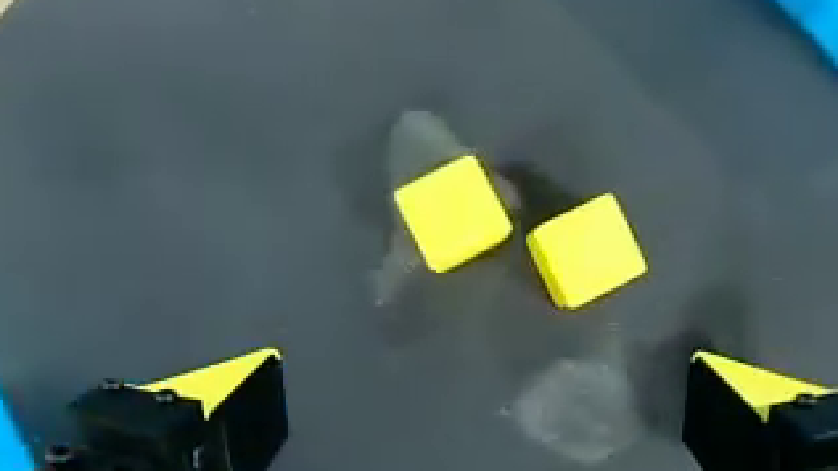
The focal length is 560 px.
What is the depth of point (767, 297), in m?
0.211
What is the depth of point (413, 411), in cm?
19.5
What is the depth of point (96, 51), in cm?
22.3
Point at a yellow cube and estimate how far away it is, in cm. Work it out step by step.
Position in the image: (453, 213)
Opposite edges: (434, 173), (475, 256)
Size in the image = √((475 - 434)² + (256 - 173)²) = 93 px
Real size ≈ 3.1 cm
Distance = focal length · real size / size in the image = 560 · 3.1 / 93 = 18.7 cm
